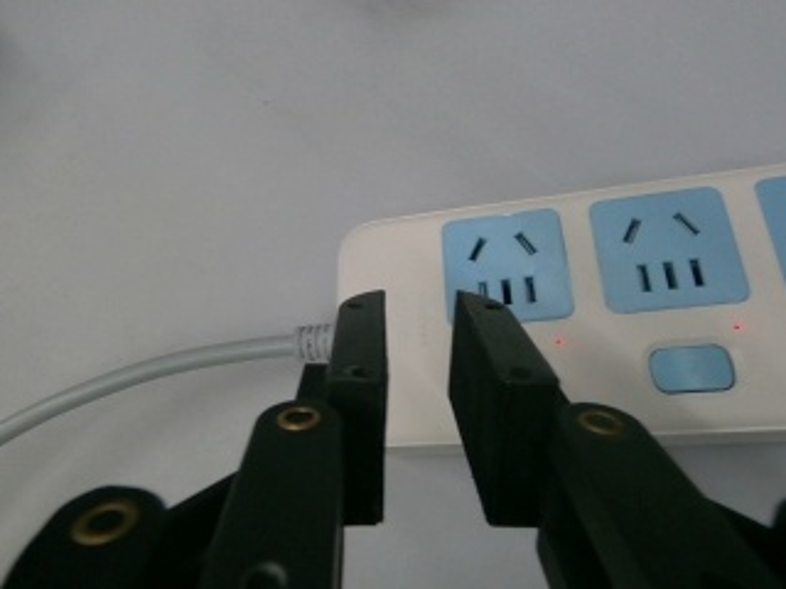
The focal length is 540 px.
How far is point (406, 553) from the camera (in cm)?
15.7
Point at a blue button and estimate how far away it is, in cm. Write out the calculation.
Position in the image: (693, 369)
Opposite edges: (690, 346), (693, 390)
Size in pixels = sqrt((693 - 690)^2 + (390 - 346)^2) = 44 px
Real size: about 1.1 cm
Depth = focal length * real size / size in pixels = 540 * 1.1 / 44 = 13.5 cm
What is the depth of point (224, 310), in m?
0.206
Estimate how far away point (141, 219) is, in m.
0.235
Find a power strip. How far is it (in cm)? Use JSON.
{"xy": [693, 288], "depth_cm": 13.5}
